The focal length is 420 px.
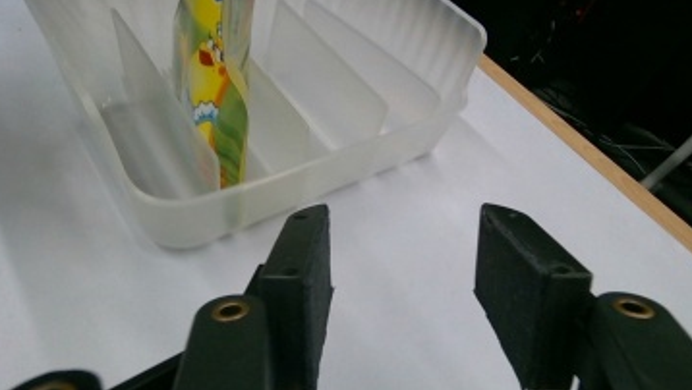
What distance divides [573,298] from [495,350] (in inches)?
7.20

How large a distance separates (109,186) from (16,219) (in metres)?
0.04

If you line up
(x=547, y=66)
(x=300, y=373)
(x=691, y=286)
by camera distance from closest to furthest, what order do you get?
(x=300, y=373) → (x=691, y=286) → (x=547, y=66)

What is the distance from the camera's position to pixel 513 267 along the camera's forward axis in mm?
80

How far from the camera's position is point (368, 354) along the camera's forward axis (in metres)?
0.21

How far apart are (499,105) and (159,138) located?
0.30m

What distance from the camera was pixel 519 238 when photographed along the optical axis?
0.08m

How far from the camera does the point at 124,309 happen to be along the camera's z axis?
200mm

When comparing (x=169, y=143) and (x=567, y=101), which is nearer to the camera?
(x=169, y=143)

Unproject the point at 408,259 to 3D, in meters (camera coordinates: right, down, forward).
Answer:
(0.039, 0.040, 0.257)

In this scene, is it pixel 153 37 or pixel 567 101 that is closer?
pixel 153 37

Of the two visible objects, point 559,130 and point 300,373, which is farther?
point 559,130

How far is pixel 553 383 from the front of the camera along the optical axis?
74 millimetres

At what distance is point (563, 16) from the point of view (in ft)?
5.42

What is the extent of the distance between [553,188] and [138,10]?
323 mm

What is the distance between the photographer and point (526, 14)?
1436 millimetres

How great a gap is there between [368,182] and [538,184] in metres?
0.15

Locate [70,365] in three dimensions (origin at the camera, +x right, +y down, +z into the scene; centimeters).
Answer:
(-11.6, 7.2, 18.1)

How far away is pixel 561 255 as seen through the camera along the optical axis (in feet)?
0.24

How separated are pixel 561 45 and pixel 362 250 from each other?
1933 mm

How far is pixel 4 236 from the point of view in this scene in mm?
210

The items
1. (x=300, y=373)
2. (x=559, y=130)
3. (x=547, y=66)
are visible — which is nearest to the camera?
(x=300, y=373)

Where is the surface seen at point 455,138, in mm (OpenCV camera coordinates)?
(92, -48, 351)
